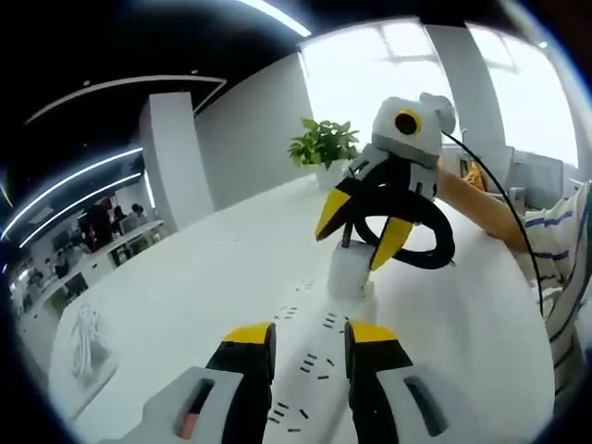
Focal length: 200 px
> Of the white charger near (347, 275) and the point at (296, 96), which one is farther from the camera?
point at (296, 96)
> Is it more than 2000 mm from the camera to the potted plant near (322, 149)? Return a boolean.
false
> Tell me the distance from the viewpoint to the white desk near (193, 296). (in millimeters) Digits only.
287
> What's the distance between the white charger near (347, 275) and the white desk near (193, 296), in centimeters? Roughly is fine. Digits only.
27
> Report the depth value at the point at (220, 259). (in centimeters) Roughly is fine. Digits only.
41
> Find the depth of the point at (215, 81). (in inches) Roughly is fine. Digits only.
83
